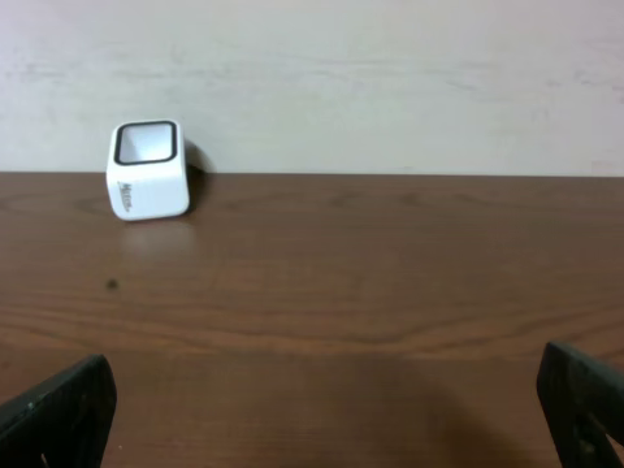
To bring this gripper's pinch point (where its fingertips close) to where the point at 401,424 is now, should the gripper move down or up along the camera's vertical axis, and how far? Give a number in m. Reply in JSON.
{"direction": "down", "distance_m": 0.087}

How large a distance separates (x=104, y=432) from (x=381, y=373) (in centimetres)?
23.8

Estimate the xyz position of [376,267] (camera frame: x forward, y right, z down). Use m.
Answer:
(0.410, 0.063, 0.032)

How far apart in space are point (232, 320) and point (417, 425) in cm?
16.6

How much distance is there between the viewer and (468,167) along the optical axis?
0.575 meters

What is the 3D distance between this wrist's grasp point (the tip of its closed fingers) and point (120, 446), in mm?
224

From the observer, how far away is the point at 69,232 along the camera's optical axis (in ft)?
1.573

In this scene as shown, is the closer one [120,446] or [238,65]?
[120,446]

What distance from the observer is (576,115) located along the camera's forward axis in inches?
20.80

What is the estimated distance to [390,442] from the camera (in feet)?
0.842

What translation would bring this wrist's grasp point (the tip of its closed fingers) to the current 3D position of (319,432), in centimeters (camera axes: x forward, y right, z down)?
(17.0, 0.4, 9.0)

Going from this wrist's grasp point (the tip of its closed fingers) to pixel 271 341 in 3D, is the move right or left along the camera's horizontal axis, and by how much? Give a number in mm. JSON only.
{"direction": "left", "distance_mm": 33}

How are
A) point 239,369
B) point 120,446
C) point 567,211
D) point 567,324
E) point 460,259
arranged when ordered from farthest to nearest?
point 567,211
point 460,259
point 567,324
point 239,369
point 120,446

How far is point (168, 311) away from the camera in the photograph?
36.3 cm

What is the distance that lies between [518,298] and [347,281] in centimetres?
15.1

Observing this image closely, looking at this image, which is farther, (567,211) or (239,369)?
(567,211)

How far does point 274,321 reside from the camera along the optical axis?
1.144 feet

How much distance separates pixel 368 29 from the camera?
49.7 centimetres

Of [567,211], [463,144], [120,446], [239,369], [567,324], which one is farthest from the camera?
[463,144]

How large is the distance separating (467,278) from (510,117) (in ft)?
0.863

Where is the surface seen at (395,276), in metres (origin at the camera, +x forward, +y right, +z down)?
(0.397, 0.079, 0.040)

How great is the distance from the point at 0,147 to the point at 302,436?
2.054ft

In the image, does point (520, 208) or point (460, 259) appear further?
point (520, 208)

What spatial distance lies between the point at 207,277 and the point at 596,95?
513 mm

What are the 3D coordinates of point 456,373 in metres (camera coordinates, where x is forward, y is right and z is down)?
(0.299, 0.104, 0.100)

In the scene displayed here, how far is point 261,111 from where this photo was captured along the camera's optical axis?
1.831 feet

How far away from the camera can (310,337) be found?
0.334 metres
